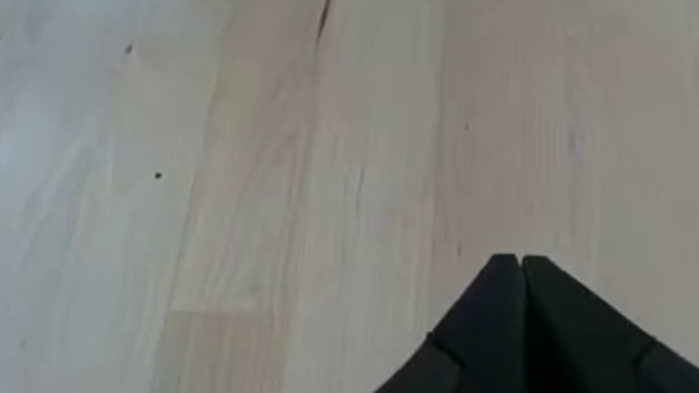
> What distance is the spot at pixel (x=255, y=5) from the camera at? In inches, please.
11.5 inches.
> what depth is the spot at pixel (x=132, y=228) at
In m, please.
0.266 meters.
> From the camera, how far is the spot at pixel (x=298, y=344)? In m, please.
0.227 meters.
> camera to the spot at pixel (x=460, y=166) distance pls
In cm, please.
23.3 centimeters.
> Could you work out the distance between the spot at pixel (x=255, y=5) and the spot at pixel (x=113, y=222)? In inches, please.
4.2 inches.
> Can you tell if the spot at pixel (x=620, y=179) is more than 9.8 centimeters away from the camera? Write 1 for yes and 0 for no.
1
